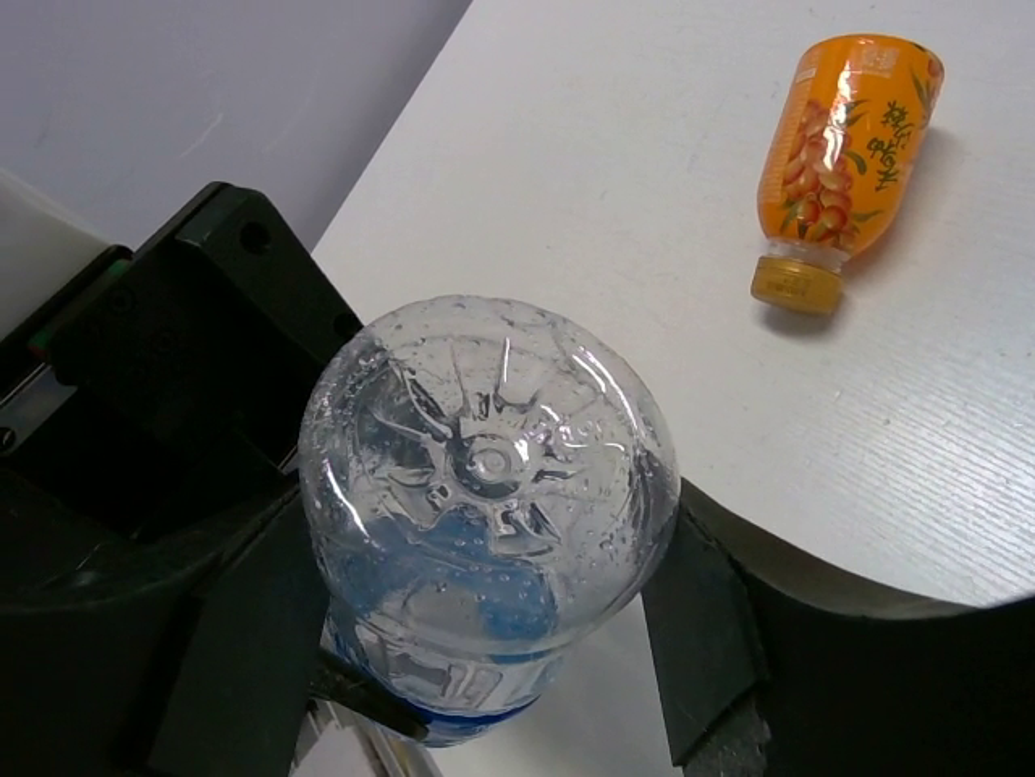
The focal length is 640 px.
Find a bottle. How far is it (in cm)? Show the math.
Location: (864, 89)
Opposite edges: (770, 149), (903, 193)
Size in pixels = sqrt((903 - 770)^2 + (193 - 149)^2) = 140 px
Real size: about 6.2 cm
Depth = focal length * real size / size in pixels = 640 * 6.2 / 140 = 28.3 cm
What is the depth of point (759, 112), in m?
0.381
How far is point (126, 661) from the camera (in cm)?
6.3
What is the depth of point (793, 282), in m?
0.293
